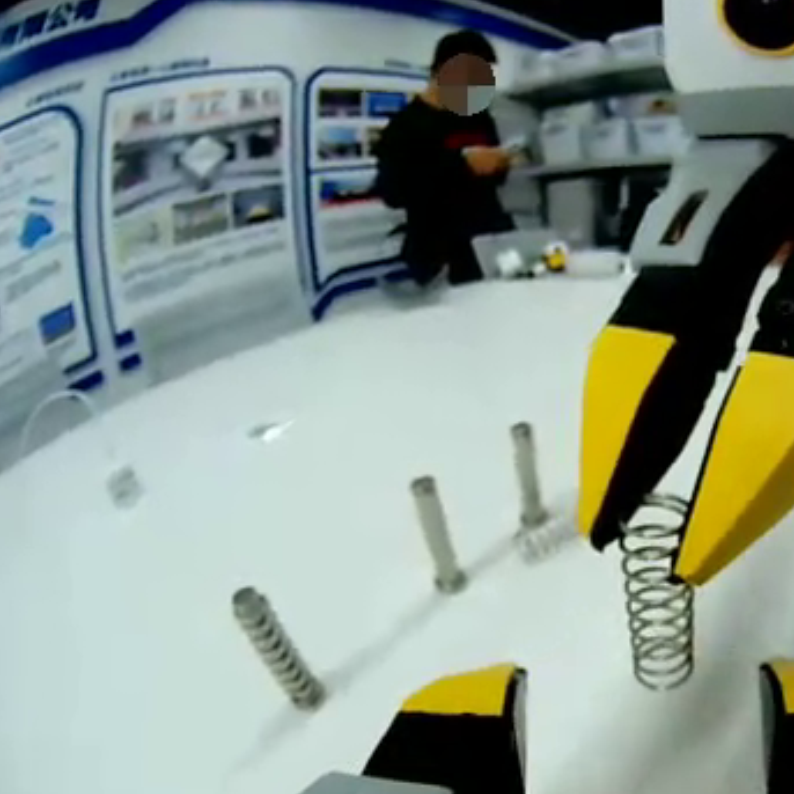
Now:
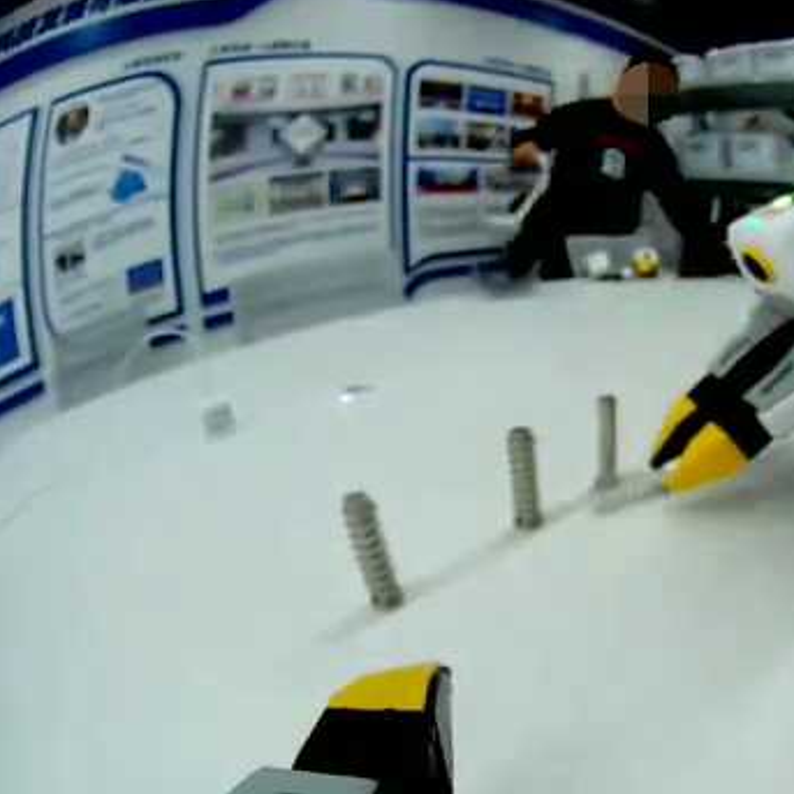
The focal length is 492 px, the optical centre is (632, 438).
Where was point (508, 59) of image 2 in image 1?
[406, 60]
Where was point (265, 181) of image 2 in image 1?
[168, 210]
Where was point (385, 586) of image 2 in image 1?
[302, 685]
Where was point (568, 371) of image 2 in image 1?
[480, 389]
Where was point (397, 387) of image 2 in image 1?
[303, 425]
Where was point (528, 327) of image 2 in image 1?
[438, 339]
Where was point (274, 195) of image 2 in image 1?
[178, 223]
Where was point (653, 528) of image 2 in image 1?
[593, 565]
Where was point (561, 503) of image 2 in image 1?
[482, 556]
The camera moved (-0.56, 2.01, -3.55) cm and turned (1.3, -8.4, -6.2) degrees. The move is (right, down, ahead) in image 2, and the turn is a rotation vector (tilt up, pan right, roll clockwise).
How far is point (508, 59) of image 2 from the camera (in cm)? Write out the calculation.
Match in image 1: (406, 60)
Lens distortion: too large to triangulate
Depth ≈ 203.5 cm
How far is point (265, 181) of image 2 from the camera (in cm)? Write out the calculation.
Match in image 1: (168, 210)
Lens distortion: too large to triangulate
Depth ≈ 139.1 cm
